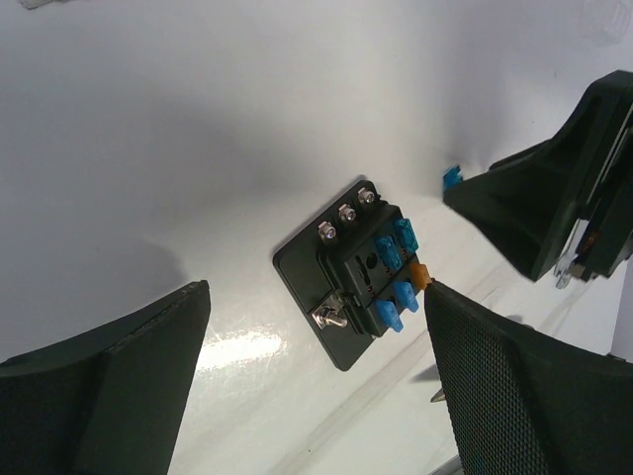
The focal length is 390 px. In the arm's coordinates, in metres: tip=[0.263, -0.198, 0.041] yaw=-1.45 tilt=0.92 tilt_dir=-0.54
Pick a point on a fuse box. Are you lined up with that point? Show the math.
Fuse box: pixel (361, 273)
Where the gripper would land if lowered vertically: (250, 265)
Gap right in the picture ~ 0.047 m
Gap up in the picture ~ -0.007 m
Picture right, in the arm's axes = (cos(yaw), sin(yaw)) = (cos(-1.45), sin(-1.45)) = (0.121, -0.993)
Picture up, in the arm's axes = (-sin(yaw), cos(yaw)) = (0.993, 0.121)
Move = gap right * picture right + gap up * picture up = 0.047 * (0.121, -0.993) + (-0.007) * (0.993, 0.121) = (-0.001, -0.048) m
Target = tip + move = (0.263, -0.198) + (-0.001, -0.048) = (0.262, -0.246) m
Distance to move = sqrt((-0.001)**2 + (-0.048)**2) = 0.048 m
Lined up (within 0.02 m)? 0.048 >= 0.02, so no
